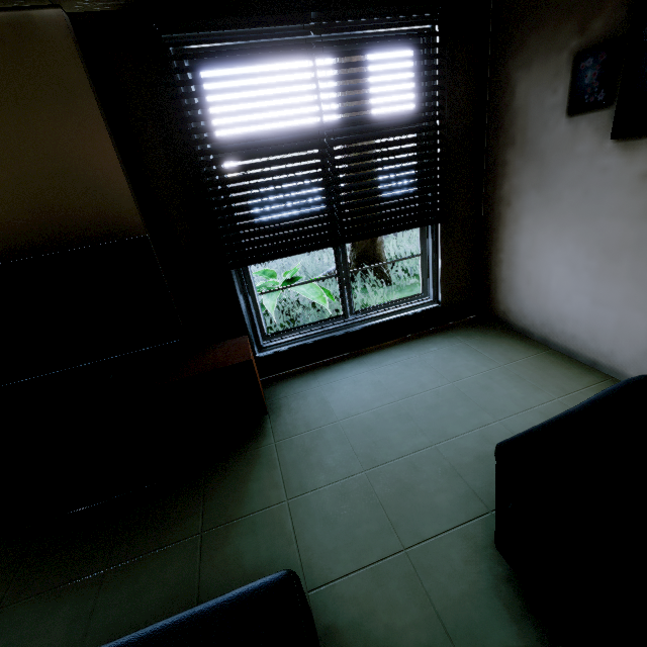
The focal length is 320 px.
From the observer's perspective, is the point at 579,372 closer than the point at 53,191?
No

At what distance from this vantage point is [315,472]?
207 centimetres

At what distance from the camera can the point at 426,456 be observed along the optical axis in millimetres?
2053

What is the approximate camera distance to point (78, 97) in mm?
1989

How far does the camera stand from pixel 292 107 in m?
2.36

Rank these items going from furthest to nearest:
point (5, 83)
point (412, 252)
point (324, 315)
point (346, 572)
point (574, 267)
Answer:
point (412, 252) > point (324, 315) > point (574, 267) > point (5, 83) > point (346, 572)

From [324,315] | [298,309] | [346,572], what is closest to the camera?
[346,572]

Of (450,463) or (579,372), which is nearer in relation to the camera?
(450,463)

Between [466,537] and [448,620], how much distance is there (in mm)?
369

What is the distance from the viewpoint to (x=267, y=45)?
222 cm

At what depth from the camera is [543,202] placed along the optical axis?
8.53 feet

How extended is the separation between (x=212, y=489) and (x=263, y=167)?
2.29 metres

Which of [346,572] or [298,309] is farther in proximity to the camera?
[298,309]

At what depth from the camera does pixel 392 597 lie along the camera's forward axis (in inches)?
55.7

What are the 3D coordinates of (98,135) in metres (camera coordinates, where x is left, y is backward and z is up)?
(1.45, -2.08, 1.21)

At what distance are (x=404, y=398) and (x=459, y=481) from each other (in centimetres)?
79

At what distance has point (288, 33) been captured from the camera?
221 cm

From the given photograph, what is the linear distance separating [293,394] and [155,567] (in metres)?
1.47

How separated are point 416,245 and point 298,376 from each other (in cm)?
586

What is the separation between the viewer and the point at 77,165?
6.90ft

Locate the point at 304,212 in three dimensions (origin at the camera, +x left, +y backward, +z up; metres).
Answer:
(0.16, -2.69, 0.92)

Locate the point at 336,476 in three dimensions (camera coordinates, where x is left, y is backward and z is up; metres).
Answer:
(-0.08, -2.02, -0.96)

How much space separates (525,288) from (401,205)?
54.3 inches
